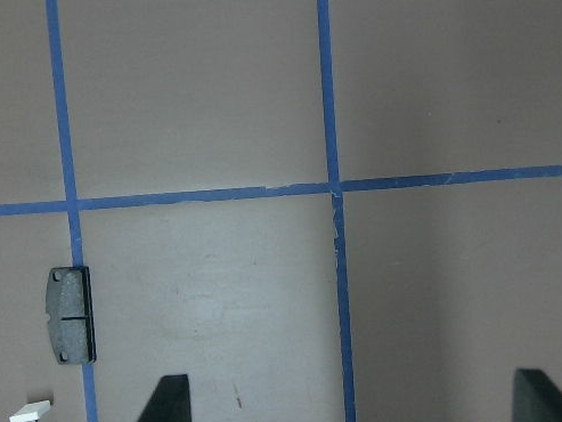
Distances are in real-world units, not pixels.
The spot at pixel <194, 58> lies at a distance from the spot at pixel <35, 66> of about 14.2 cm.
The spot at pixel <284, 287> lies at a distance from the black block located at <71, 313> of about 19.3 cm.
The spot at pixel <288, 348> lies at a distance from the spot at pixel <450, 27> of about 32.5 cm.
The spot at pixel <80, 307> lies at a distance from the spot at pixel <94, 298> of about 1.4 cm.
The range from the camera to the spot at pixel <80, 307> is 48.9 cm.
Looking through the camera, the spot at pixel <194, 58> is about 47.1 cm away.
